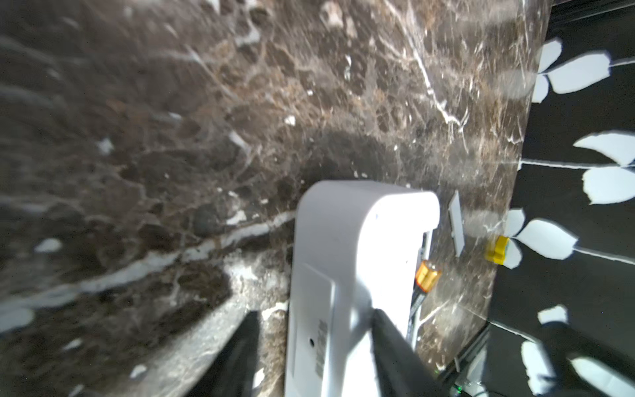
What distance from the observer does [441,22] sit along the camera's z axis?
0.633 ft

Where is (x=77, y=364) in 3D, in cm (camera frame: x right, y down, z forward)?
(-7.7, 5.3, 7.3)

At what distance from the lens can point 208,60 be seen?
85mm

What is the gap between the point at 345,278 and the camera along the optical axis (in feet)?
0.288

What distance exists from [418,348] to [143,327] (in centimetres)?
30.0

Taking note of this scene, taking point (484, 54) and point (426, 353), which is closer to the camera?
point (484, 54)

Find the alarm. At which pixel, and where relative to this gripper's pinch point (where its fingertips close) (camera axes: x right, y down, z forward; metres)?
(343,274), offset (0.013, -0.020, -0.007)

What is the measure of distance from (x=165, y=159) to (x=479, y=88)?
1.132 feet

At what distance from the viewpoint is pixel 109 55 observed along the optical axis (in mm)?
68

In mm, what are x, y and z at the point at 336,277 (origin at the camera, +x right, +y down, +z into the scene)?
(10, 33, 92)

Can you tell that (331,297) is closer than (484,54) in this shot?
Yes

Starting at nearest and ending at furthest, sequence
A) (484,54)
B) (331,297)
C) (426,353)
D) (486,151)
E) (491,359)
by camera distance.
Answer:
(331,297) → (484,54) → (426,353) → (486,151) → (491,359)

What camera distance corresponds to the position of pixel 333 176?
136 millimetres

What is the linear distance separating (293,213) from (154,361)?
0.081 meters

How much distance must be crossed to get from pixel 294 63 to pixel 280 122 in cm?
2.8

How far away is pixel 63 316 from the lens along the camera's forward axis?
0.070 m

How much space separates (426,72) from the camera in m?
0.189

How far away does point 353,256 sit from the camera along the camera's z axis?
0.278 ft
